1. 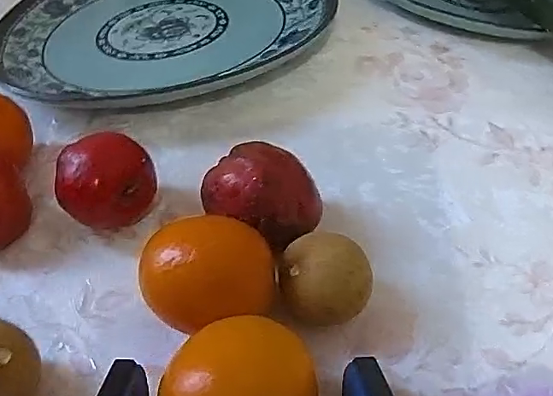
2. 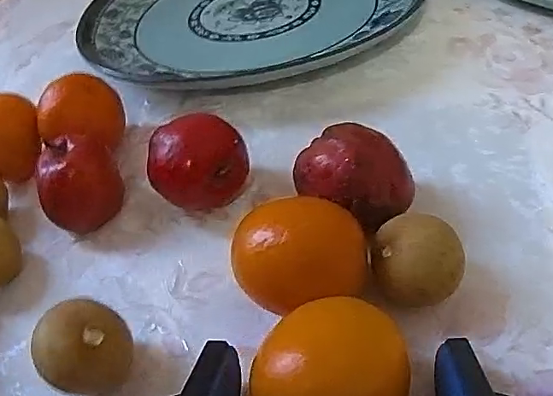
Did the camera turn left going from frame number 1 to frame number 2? yes
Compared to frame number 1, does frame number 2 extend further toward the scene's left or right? left
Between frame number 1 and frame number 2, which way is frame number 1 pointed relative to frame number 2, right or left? right
